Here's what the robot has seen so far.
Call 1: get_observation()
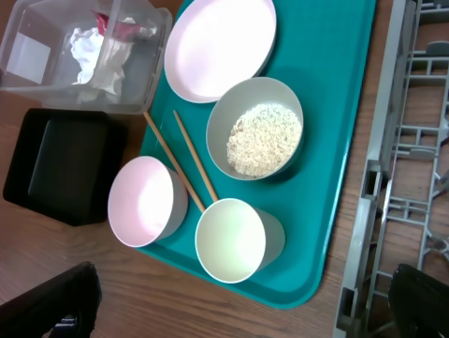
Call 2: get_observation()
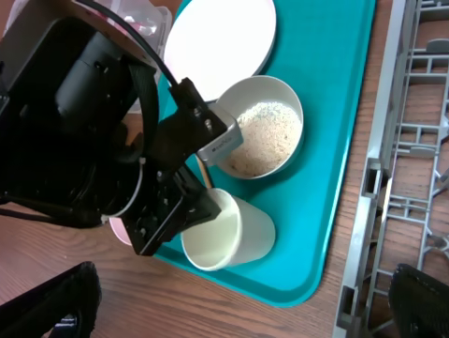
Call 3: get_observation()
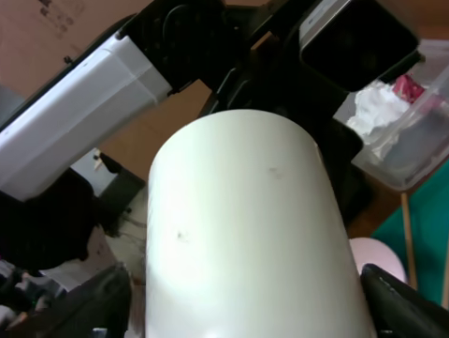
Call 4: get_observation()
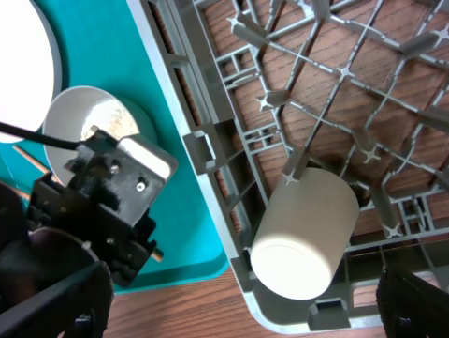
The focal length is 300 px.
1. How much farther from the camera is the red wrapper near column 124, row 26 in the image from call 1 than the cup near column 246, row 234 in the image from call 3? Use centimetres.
35.6cm
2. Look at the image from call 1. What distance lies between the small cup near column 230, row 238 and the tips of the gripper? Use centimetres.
roughly 21.4cm
